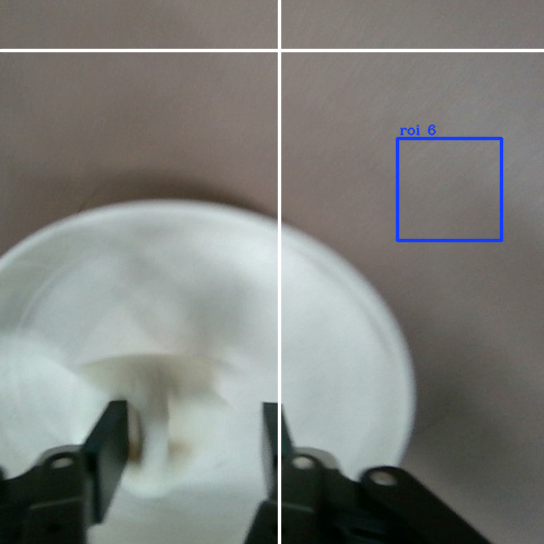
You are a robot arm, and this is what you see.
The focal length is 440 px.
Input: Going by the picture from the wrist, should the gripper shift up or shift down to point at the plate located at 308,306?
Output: up
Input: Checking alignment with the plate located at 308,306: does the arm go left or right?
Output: right
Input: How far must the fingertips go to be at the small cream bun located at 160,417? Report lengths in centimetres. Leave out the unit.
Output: 2.6
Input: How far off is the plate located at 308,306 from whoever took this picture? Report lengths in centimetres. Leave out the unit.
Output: 18.6
